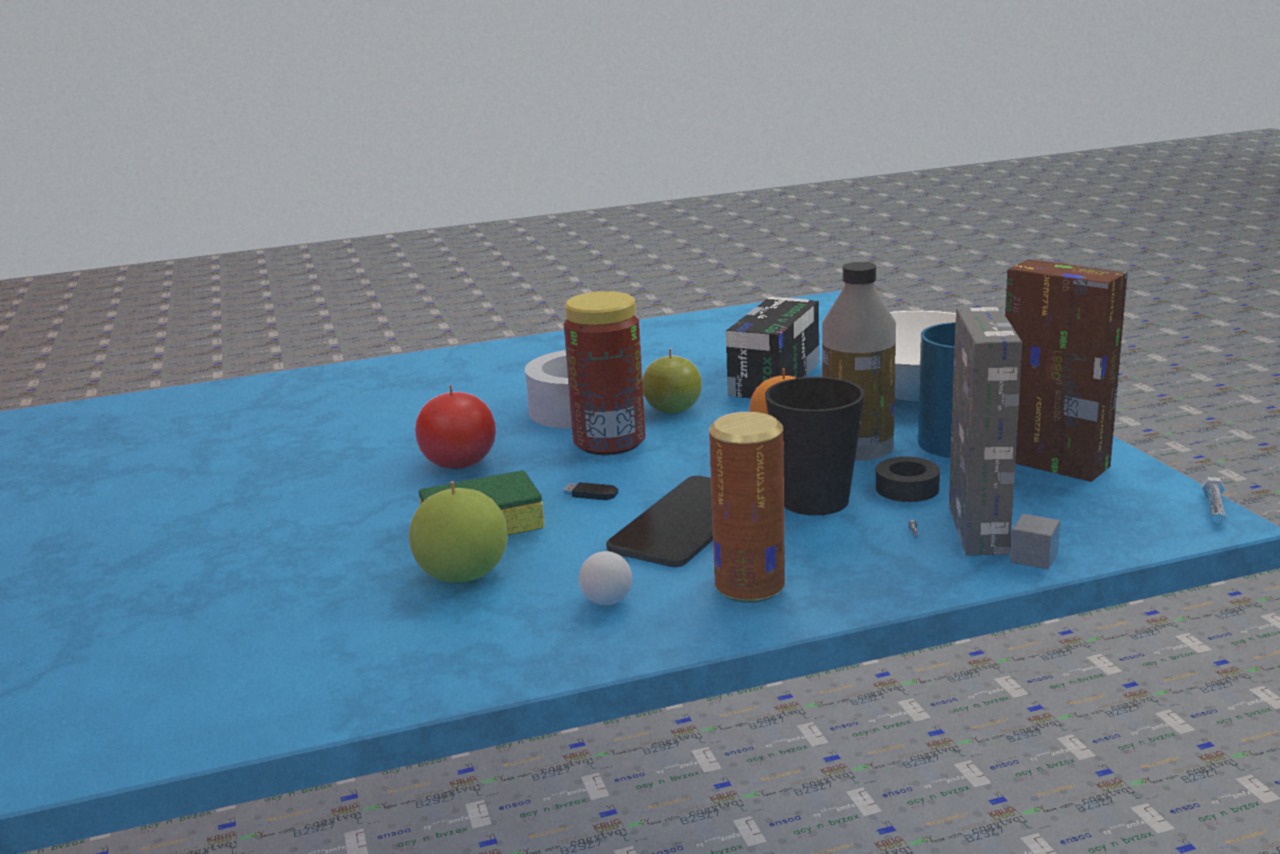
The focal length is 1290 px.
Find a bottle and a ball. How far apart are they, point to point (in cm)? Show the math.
Bottle: pixel (864, 355), depth ≈ 114.8 cm
Ball: pixel (605, 578), depth ≈ 93.9 cm
Difference in the image plane ≈ 28.4 cm
Depth difference = 114.8 − 93.9 = 20.9 cm
Straight-line distance = √(difference in the image plane² + depth difference²) = √(28.4² + 20.9²) = 35.3 cm
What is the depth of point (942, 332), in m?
1.21
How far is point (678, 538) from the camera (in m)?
1.04
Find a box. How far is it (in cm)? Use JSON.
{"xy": [772, 344], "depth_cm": 131.6}
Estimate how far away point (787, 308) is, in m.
1.39
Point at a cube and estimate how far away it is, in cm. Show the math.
Location: (1035, 541)
Opposite edges: (1030, 565), (1039, 517)
Apparent size = √((1039 − 1030)² + (565 − 517)²) = 49 px
Actual size ≈ 3.7 cm
Distance from the camera = focal length × actual size / apparent size = 1290 × 3.7 / 49 = 97.4 cm
